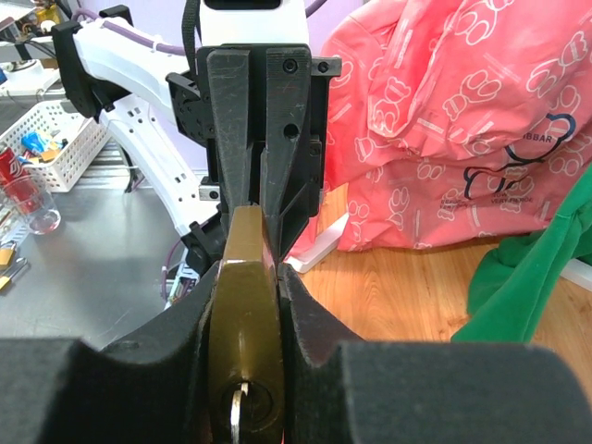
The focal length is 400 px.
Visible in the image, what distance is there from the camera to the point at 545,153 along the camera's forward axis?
52.6 centimetres

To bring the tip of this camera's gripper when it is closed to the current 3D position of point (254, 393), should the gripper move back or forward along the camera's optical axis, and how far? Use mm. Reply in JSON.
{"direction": "back", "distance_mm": 61}

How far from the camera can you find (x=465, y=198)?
2.039 ft

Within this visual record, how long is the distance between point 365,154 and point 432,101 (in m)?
0.10

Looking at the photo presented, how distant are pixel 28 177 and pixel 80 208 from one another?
0.11 meters

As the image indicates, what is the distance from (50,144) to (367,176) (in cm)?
81.7

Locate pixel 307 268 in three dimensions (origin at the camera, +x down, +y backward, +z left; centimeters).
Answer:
(7.6, -65.2, -1.8)

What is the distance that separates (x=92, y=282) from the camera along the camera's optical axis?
2.149ft

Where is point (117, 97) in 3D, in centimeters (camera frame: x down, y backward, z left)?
(-15.8, -49.0, 22.7)

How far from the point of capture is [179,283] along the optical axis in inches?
25.53

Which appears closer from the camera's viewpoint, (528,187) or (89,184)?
(528,187)

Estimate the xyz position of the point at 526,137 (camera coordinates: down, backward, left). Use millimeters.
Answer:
(-106, -510, -286)

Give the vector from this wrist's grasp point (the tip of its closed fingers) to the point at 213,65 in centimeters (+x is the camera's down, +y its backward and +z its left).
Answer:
(-9.6, -4.6, 2.6)

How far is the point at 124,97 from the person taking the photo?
0.49m

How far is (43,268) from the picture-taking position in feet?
2.24

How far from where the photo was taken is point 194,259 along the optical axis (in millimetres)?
532

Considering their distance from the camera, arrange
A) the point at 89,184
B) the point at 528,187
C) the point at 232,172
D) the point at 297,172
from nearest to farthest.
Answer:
the point at 232,172
the point at 297,172
the point at 528,187
the point at 89,184

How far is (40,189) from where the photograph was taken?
0.74 meters

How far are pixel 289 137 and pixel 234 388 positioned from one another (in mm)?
140

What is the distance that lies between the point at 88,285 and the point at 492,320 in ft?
1.97

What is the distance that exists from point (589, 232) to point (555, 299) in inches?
5.92

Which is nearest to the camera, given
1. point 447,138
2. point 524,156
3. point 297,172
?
point 297,172

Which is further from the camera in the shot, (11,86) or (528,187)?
(11,86)

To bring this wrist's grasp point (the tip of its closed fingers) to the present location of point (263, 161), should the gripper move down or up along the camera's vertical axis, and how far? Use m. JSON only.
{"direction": "up", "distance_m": 0.049}

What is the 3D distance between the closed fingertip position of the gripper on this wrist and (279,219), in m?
0.05

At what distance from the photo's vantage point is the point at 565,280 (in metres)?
0.62

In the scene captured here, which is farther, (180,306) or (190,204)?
(190,204)
